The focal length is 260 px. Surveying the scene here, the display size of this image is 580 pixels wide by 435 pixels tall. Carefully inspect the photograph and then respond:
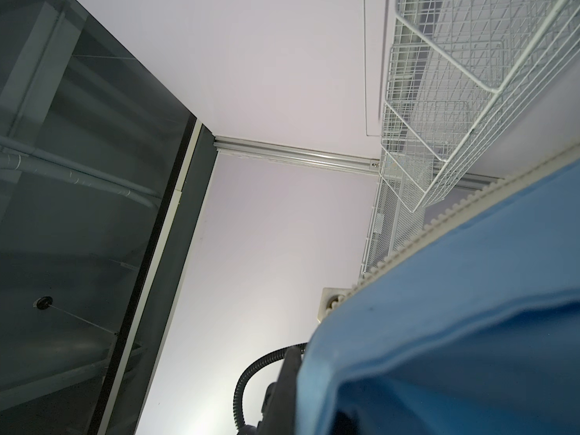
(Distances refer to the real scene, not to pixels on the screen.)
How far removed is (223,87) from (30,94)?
5.771 feet

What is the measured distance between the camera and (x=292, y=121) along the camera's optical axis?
0.652 m

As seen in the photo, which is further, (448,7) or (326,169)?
(326,169)

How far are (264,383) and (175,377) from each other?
27.5 cm

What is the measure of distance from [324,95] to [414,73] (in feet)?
0.641

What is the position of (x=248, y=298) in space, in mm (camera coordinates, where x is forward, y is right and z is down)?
(777, -117, 220)

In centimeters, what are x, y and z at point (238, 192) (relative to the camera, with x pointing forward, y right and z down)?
(85.9, -16.4, -7.7)

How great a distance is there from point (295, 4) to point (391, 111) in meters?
0.217

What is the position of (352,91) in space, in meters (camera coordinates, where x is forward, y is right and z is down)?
(0.483, 0.119, -0.223)

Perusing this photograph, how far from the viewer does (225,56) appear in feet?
1.646

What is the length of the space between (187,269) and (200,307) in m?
0.122

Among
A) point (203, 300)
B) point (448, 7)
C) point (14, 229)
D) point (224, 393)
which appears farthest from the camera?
point (14, 229)

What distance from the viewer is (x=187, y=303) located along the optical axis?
83.3 cm

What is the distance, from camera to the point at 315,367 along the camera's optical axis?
7.9 centimetres

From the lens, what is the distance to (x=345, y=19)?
0.352 metres

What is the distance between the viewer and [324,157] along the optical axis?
76.6 centimetres

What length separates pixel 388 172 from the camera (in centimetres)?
63.5

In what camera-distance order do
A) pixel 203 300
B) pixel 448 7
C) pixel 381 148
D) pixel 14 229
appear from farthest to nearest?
pixel 14 229 → pixel 203 300 → pixel 381 148 → pixel 448 7

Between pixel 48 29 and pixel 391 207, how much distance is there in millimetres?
2203

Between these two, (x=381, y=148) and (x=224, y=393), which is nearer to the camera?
(x=381, y=148)

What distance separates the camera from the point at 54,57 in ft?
5.485

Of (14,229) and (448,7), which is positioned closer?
(448,7)

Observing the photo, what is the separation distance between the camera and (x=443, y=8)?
29.2cm
